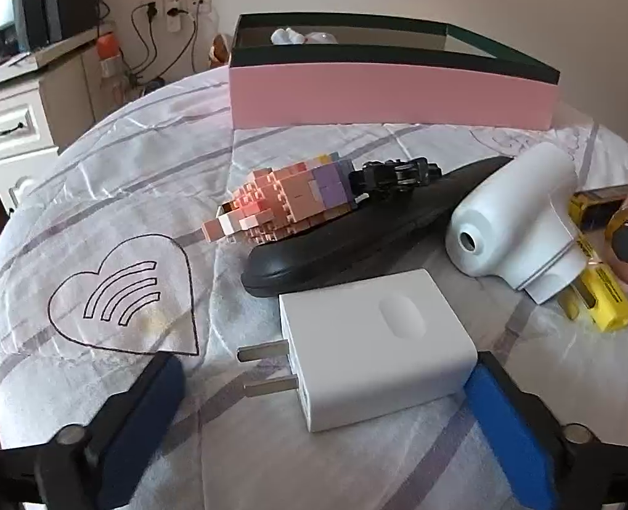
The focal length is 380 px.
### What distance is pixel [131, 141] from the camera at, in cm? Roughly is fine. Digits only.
23

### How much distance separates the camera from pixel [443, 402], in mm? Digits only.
103

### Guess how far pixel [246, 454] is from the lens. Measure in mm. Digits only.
92

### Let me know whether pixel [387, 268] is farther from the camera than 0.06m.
yes

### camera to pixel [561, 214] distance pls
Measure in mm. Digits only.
123

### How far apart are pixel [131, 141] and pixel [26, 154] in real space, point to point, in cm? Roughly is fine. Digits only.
89

